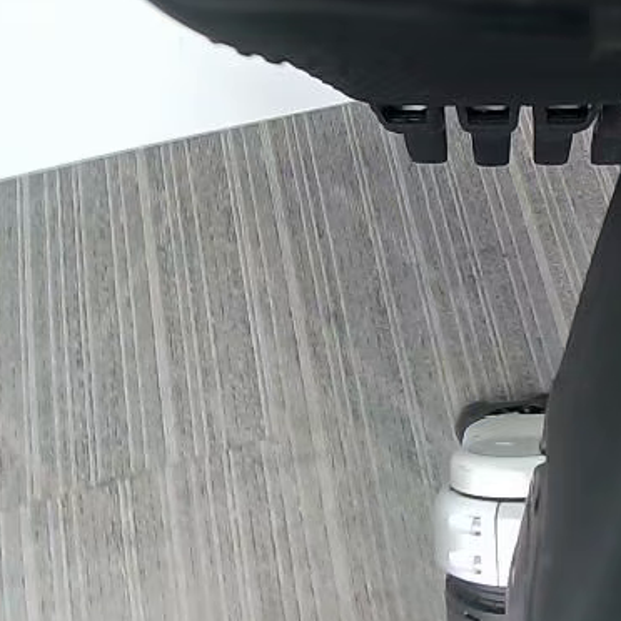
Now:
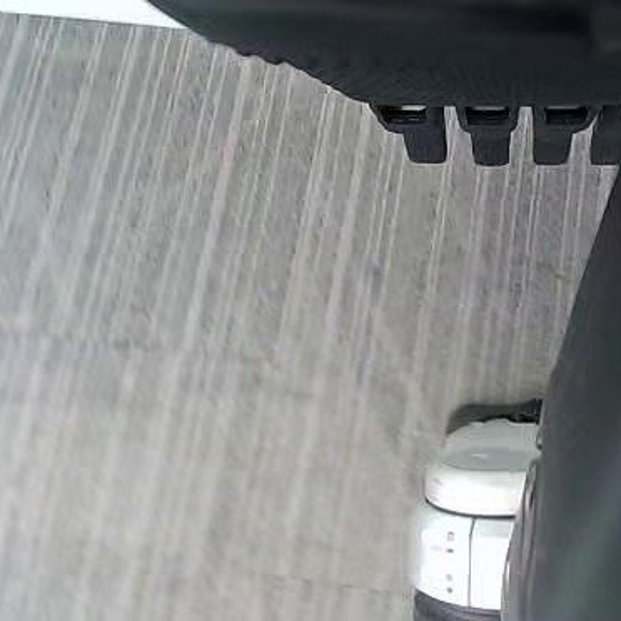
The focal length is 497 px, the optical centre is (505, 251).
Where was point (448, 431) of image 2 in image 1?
[461, 430]
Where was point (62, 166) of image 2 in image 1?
out of view
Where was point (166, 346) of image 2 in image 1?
[152, 466]
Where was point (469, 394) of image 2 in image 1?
[468, 392]
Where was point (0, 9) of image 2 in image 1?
out of view
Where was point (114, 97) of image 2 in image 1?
[19, 251]
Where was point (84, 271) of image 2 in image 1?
[42, 427]
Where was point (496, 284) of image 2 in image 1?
[452, 282]
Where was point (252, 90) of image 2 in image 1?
[156, 196]
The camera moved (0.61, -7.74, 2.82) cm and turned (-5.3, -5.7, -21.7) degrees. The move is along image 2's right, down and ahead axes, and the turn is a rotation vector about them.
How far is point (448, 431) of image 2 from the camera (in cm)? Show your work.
Match in image 1: (461, 430)
Lens distortion: small
Corrected for the turn = (461, 430) rotated by (5.3, 5.7, 21.7) degrees = (458, 361)
Shift in y = 361 - 431 = -70 px
Pixels from centre = 361 - 251 = 110 px
Depth = (focal length * move down - pixels from centre * move ahead) / shift = (497 * (-7.74) - 110 * 2.82) / (-70) = (-3846.78 - 310.2) / (-70) = -4156.98 / (-70) = 59.4 cm
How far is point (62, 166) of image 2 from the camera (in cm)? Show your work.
Match in image 1: out of view, so can't triangulate
Depth ~ 63.6 cm
